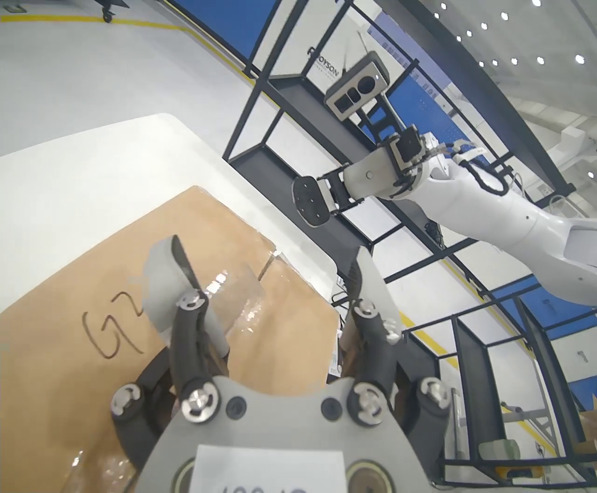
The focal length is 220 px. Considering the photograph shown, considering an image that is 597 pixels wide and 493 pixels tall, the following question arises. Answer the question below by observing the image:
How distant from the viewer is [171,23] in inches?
87.66

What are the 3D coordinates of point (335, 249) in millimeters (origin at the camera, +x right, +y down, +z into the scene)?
(223, -5, 1004)

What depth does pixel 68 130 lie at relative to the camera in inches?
39.92

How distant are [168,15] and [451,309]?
4.521 meters

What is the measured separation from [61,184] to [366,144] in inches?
37.26

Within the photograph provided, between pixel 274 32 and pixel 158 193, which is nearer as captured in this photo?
pixel 158 193

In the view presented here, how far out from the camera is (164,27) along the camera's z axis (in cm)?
209.7

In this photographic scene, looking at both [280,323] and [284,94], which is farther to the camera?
[284,94]

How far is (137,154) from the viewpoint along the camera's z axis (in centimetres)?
41.9

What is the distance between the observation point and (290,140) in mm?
2326

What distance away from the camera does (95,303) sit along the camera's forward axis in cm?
14.5

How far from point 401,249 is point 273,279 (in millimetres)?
2537

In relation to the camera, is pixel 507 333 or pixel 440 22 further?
pixel 507 333

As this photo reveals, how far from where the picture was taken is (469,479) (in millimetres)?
1160

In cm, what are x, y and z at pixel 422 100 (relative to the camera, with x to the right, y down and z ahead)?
(136.7, -150.1, 213.0)

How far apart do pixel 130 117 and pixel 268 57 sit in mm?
1173

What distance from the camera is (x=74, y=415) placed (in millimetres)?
111

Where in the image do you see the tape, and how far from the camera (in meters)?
(233, 299), 0.205 meters

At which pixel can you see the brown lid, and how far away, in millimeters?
[70,290], 141 millimeters
